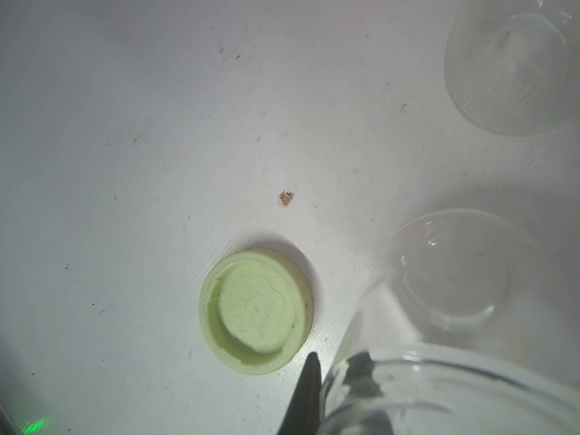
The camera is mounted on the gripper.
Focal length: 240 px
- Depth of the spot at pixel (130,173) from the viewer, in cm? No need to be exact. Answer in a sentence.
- In camera coordinates, the spot at pixel (130,173) has a depth of 22 centimeters.
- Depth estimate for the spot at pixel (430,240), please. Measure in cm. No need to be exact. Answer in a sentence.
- The estimated depth of the spot at pixel (430,240) from the camera is 14 centimeters.
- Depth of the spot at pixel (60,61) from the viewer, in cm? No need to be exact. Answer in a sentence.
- The camera sees the spot at pixel (60,61) at a depth of 25 centimeters.
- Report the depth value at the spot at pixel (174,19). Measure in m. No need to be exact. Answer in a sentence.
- The range from the camera to the spot at pixel (174,19) is 0.22 meters.
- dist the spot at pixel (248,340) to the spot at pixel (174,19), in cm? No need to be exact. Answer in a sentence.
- The actual distance between the spot at pixel (248,340) and the spot at pixel (174,19) is close to 25 centimeters.
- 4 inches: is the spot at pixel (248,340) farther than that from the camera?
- Yes.
